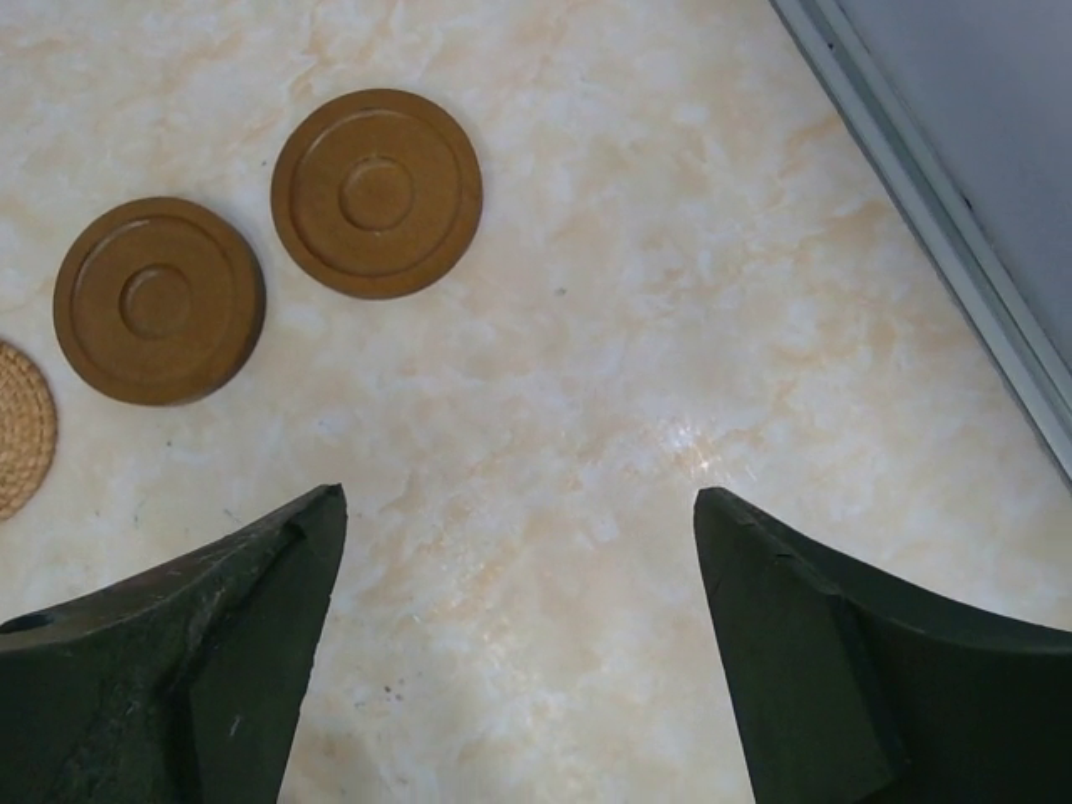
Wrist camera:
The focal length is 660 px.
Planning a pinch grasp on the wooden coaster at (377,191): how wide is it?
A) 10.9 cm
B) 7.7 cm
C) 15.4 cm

A) 10.9 cm

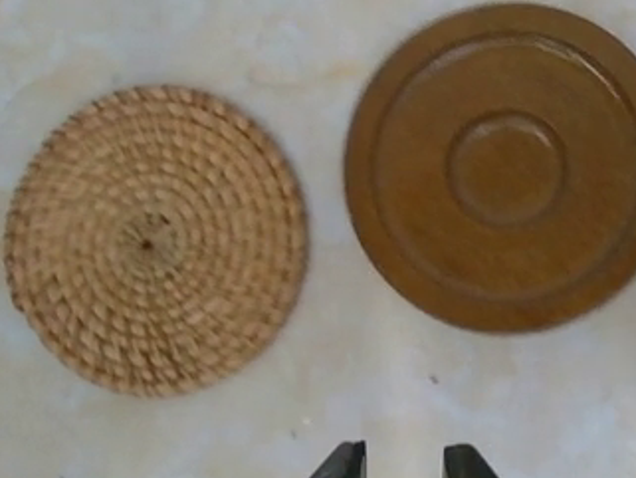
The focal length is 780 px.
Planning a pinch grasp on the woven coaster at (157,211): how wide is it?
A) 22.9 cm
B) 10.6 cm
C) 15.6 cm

B) 10.6 cm

